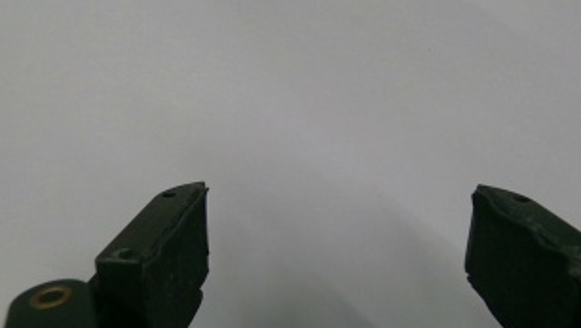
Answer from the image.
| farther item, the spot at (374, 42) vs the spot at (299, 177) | The spot at (374, 42) |
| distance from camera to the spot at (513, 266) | 0.080 metres |
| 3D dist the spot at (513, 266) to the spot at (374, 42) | 0.162 metres |
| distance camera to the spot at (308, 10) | 0.227 metres |
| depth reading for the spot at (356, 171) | 0.165 metres |
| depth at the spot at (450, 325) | 0.132 metres |
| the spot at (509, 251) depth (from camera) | 0.081 metres |
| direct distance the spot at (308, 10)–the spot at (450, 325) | 0.172 metres |
